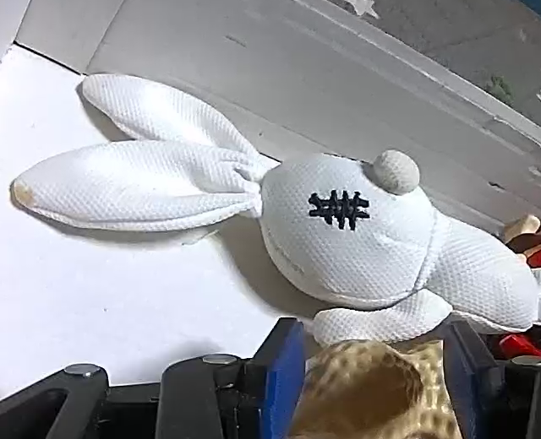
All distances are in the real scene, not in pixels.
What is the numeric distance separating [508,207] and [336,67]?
0.107 m

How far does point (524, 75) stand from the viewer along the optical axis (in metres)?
0.429

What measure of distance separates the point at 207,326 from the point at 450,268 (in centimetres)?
7.9

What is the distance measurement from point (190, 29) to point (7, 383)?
0.405ft

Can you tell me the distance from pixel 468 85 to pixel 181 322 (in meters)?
0.137

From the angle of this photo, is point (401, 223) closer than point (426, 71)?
Yes

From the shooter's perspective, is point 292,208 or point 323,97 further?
point 323,97

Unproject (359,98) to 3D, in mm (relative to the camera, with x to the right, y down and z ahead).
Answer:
(31, -43, 220)

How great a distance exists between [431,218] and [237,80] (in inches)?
3.24

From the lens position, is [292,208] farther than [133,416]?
Yes

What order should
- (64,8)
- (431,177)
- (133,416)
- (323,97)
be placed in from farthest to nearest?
(431,177) > (323,97) > (64,8) > (133,416)

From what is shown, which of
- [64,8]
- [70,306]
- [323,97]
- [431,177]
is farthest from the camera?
[431,177]

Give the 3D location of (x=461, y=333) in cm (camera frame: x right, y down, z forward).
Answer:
(4.3, 2.6, 13.6)

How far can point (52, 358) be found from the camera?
16.3cm

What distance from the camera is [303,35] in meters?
0.200

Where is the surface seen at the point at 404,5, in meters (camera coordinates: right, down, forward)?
(0.084, -0.139, 0.383)

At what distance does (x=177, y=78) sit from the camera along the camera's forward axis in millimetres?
217

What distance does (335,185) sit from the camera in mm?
190

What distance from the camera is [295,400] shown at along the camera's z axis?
130mm

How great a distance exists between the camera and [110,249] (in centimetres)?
18.9

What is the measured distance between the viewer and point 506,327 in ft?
0.654

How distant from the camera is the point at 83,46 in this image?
20.6cm

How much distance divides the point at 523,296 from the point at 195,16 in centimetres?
14.4
